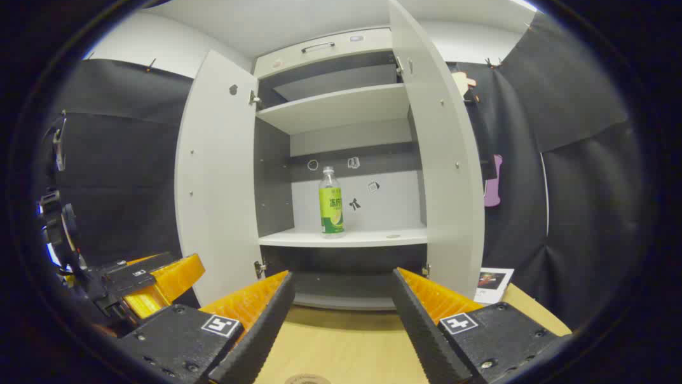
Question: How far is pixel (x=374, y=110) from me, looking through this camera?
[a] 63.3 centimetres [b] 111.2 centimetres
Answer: a

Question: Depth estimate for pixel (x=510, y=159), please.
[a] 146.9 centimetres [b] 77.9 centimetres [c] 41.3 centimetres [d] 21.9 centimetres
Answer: b

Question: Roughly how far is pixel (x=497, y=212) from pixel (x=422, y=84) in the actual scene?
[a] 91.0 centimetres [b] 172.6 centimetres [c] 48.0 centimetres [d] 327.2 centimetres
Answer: a

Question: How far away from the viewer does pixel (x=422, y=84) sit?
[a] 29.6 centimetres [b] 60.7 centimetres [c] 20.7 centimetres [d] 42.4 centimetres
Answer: a

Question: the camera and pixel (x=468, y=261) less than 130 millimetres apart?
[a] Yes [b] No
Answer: b

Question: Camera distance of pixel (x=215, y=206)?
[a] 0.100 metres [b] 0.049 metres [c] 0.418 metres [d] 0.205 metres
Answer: c

